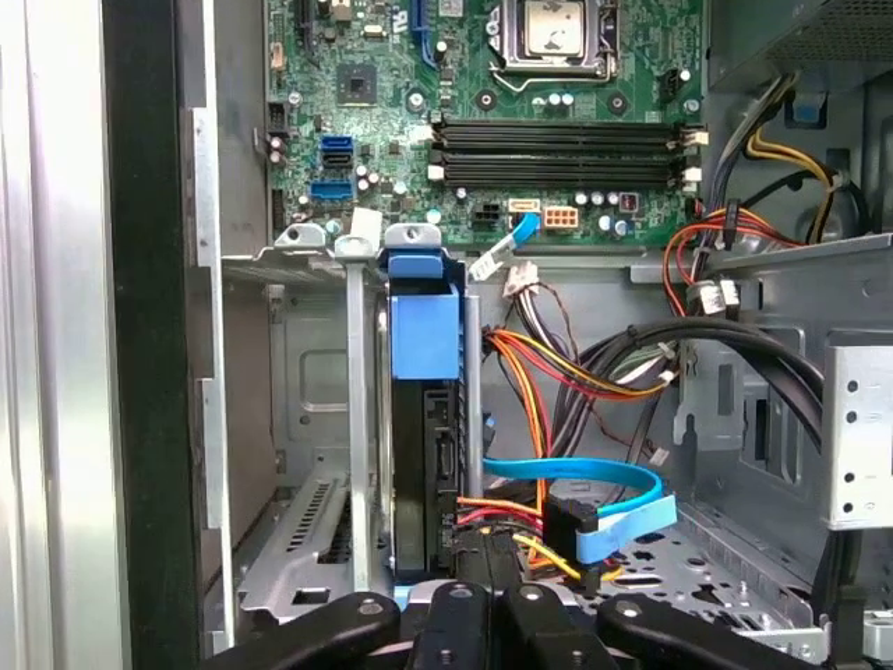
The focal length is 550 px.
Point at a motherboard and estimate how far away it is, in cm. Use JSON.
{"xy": [456, 115], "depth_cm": 31.3}
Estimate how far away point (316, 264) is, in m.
0.204
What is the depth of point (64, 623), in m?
0.334
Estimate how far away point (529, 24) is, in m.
0.309
